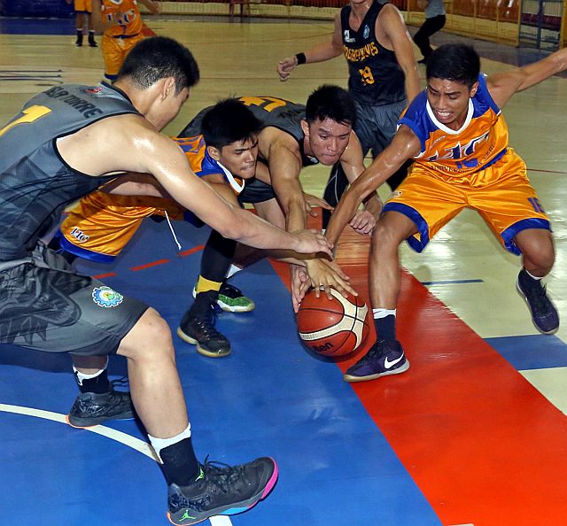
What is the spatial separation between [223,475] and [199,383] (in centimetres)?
110

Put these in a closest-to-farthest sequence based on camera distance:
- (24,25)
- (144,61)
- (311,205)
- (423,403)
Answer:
1. (144,61)
2. (423,403)
3. (311,205)
4. (24,25)

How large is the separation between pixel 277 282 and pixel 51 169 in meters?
3.07

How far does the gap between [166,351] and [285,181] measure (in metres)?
1.72

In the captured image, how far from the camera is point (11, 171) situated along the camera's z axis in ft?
9.83

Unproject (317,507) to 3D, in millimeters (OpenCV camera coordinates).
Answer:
(138, 988, 3348)

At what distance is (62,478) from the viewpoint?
355 cm

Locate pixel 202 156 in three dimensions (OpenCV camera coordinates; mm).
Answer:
(-458, -603, 4688)

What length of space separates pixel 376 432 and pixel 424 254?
9.11 ft

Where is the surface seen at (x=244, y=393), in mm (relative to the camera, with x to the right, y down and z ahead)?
(-200, 680, 4316)

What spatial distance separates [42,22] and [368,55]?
2222cm

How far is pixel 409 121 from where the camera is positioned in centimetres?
462

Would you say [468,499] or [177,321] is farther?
[177,321]

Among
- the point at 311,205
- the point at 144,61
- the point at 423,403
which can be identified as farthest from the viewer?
the point at 311,205

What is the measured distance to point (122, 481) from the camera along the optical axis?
11.6 feet

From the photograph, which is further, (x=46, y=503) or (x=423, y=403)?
(x=423, y=403)

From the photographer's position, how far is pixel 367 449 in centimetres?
377

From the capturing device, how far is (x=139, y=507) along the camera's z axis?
3350 mm

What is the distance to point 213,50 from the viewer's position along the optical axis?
64.0 feet

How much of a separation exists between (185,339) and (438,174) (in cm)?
179

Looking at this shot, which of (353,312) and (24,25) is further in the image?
(24,25)

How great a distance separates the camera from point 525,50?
1933 cm

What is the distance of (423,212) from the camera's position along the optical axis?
473cm
